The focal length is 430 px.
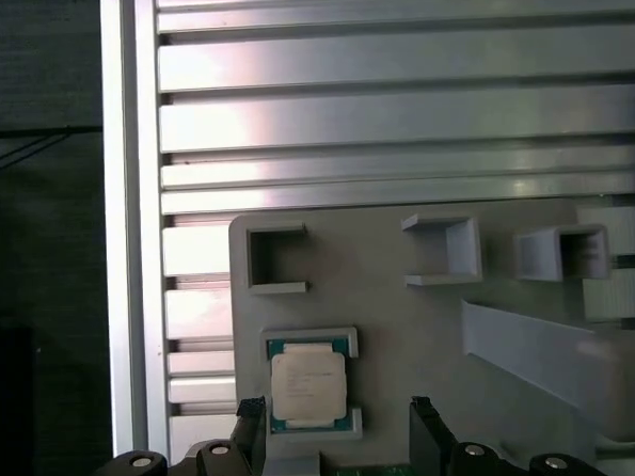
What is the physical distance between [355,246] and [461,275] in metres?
0.067

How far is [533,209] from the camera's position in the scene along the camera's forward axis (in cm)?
26.7

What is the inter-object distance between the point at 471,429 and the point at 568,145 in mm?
191

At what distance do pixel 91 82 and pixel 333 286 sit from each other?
3.874 ft

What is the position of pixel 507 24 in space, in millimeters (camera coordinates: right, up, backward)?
(124, 140, -280)

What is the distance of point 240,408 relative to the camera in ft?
0.464

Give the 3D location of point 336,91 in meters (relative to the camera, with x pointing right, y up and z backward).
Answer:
(0.013, 0.095, -0.278)

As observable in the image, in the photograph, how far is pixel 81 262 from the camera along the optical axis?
3.654 ft

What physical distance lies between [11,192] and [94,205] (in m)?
0.233

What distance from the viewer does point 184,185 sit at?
0.897 ft

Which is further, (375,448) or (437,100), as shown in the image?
(437,100)

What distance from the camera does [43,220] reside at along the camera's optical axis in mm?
1123

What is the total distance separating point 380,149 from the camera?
0.275 metres

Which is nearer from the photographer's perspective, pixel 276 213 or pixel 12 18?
pixel 276 213

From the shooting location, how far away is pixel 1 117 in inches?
45.16

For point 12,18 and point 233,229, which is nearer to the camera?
point 233,229

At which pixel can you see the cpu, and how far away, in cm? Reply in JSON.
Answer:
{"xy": [308, 385], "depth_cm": 24.2}

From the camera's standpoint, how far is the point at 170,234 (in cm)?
27.1
